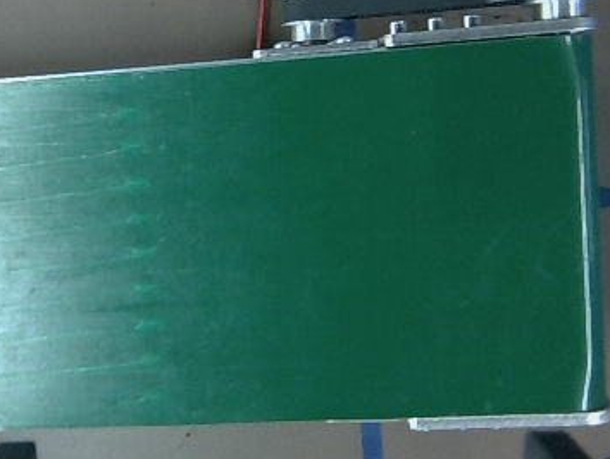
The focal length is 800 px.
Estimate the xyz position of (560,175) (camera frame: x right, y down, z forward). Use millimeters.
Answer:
(102, -22, 329)

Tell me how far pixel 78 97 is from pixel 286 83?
0.286 ft

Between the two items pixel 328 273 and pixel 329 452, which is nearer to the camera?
pixel 328 273

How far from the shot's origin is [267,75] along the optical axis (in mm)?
321

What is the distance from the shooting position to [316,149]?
1.073 ft

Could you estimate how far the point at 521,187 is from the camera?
0.330m

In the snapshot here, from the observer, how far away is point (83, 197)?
33.1cm

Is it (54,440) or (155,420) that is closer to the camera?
(155,420)

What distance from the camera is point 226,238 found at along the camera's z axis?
33.4 cm

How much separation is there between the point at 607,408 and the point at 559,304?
4.6 cm

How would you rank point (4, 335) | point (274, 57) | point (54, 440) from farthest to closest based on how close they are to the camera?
1. point (54, 440)
2. point (4, 335)
3. point (274, 57)

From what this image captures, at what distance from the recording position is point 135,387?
34.6 cm

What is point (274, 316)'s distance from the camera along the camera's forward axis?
0.341 meters

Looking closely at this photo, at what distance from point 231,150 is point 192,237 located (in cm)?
4.0

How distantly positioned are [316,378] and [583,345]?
10.9 centimetres

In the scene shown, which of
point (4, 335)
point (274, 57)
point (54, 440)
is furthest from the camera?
point (54, 440)

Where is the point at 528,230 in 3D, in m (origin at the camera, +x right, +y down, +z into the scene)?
(0.089, 0.000, 0.334)

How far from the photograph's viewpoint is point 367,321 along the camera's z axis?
341mm

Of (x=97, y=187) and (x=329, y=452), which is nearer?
(x=97, y=187)

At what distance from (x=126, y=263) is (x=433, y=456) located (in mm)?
189

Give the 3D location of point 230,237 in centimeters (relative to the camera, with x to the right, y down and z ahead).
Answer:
(-3.1, 0.3, 33.4)

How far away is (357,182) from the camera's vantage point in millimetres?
330

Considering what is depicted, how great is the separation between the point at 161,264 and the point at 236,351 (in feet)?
0.160
